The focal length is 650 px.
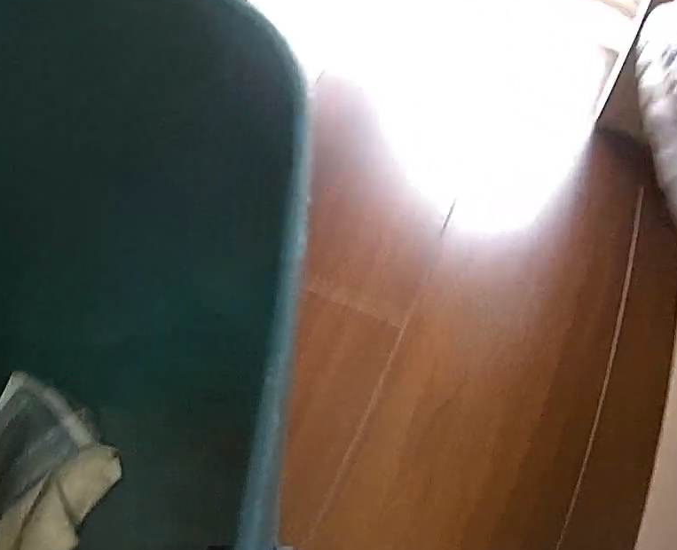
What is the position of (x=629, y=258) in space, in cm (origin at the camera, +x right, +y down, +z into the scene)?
(21.3, -2.0, 44.9)

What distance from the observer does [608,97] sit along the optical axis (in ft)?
1.63

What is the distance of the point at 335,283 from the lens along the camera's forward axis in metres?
0.41

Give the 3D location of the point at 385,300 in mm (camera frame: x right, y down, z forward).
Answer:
(29, 15, 409)

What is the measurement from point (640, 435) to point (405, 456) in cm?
15.8

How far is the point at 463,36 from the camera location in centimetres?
56.0

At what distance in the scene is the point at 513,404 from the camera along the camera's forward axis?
0.38 metres

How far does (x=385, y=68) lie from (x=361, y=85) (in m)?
0.03

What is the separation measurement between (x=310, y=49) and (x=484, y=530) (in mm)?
395

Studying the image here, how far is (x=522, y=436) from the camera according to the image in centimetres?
37.1

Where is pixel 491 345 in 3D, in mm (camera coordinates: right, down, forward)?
(95, 41, 400)

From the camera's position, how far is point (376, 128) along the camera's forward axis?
0.49 meters

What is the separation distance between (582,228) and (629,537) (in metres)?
0.22

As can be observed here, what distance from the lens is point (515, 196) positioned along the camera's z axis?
18.32 inches

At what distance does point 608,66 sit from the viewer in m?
0.56

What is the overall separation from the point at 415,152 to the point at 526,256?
0.11 meters

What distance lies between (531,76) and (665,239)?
18.0 centimetres

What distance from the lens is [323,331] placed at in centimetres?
39.4
